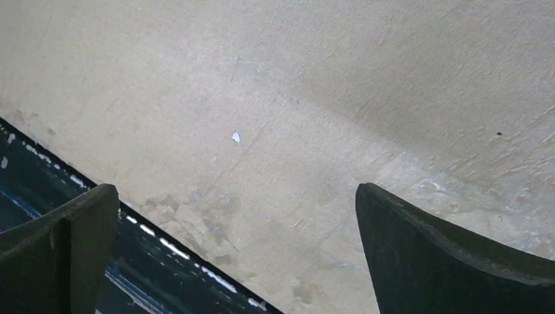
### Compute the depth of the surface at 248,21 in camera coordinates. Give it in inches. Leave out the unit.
8.3

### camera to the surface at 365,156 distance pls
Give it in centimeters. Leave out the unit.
21.3

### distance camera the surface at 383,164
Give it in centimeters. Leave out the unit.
21.1

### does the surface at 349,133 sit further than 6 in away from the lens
yes

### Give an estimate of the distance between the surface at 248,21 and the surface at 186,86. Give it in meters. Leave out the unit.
0.056

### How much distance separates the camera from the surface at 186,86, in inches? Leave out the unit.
9.4

